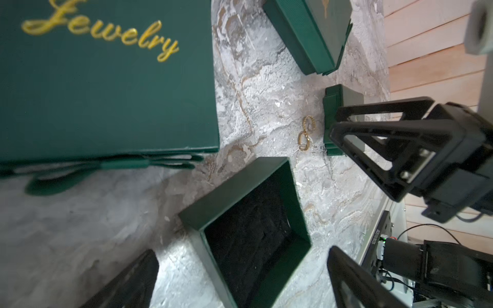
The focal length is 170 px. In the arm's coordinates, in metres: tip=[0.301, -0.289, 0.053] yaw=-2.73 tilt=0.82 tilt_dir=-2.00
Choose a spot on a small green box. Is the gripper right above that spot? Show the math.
Small green box: at (231, 226)
Where the gripper would land: (219, 241)
Error right in the image ≈ 0.009 m
Error up in the image ≈ 0.007 m
Image right, in the arm's axes = (cos(yaw), sin(yaw)) = (cos(-2.73), sin(-2.73)) = (-0.916, -0.400)
Image up, in the arm's axes = (-sin(yaw), cos(yaw)) = (0.400, -0.916)
Move = error right × image right + error up × image up = 0.009 × (-0.916, -0.400) + 0.007 × (0.400, -0.916) = (-0.005, -0.010) m
Target = tip + move = (0.301, -0.289) + (-0.005, -0.010) = (0.296, -0.299) m
Distance to move = √((-0.005)² + (-0.010)²) = 0.011 m
Lined up (within 0.02 m)? 0.011 < 0.02, so yes
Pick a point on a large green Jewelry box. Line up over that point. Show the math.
Large green Jewelry box: at (108, 95)
Where the gripper would land: (219, 241)
Error right in the image ≈ -0.060 m
Error up in the image ≈ 0.069 m
Image right, in the arm's axes = (cos(yaw), sin(yaw)) = (cos(-2.73), sin(-2.73)) = (-0.916, -0.400)
Image up, in the arm's axes = (-sin(yaw), cos(yaw)) = (0.400, -0.916)
Move = error right × image right + error up × image up = -0.060 × (-0.916, -0.400) + 0.069 × (0.400, -0.916) = (0.083, -0.039) m
Target = tip + move = (0.301, -0.289) + (0.083, -0.039) = (0.384, -0.328) m
Distance to move = √(0.083² + (-0.039)²) = 0.092 m
Lined up before moving (within 0.02 m)? 0.092 ≥ 0.02, so no
